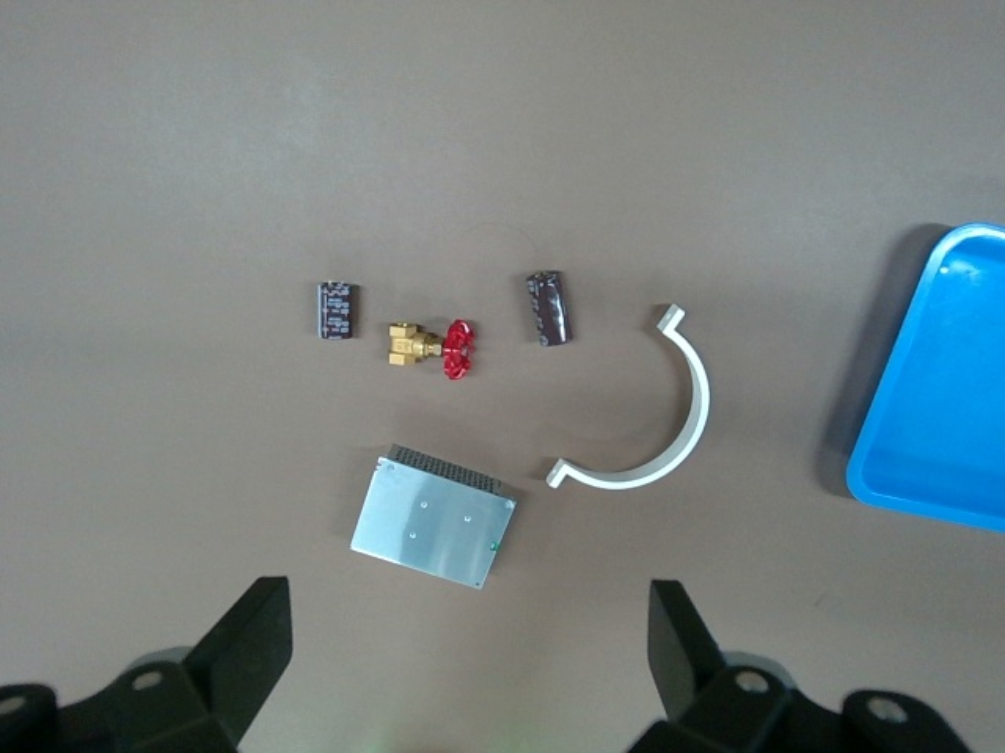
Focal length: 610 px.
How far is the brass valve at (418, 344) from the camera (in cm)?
52.8
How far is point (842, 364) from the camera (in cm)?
56.4
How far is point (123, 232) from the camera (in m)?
0.523
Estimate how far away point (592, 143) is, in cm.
51.2
